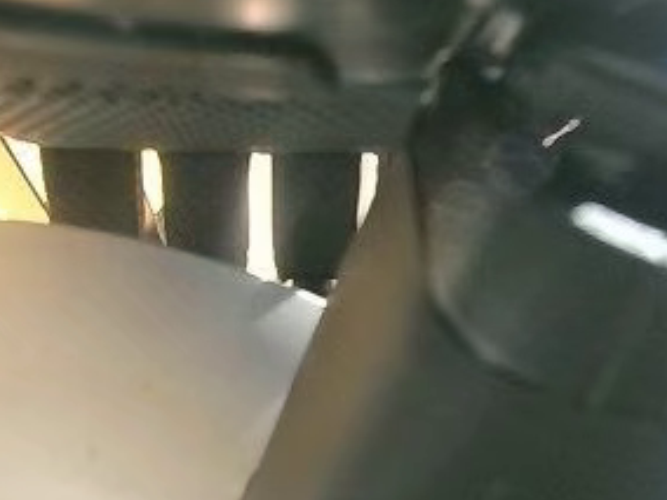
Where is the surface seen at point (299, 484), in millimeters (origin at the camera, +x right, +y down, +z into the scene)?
(-3, 23, 67)

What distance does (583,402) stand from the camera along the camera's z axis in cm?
5.7

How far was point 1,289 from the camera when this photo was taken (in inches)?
3.51

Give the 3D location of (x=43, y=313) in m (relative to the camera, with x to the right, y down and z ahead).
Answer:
(-0.037, 0.008, 0.089)

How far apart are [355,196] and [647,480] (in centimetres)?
6.2

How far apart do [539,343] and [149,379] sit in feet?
0.172

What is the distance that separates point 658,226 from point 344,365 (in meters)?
0.027

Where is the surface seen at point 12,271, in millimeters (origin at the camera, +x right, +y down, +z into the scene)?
(-41, 3, 90)

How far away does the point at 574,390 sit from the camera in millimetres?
56

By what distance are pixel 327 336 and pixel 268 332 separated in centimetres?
2.7

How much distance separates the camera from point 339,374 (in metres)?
0.064

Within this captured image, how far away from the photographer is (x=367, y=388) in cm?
6.1

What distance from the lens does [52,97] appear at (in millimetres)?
68

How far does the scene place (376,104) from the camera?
0.064m

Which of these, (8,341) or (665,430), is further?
(8,341)

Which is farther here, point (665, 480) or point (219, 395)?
point (219, 395)

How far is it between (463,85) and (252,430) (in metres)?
0.050

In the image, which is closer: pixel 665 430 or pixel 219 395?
pixel 665 430

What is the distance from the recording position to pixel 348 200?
11.1 cm

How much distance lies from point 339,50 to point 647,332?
3.1 cm

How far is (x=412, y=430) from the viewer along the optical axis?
0.194 feet
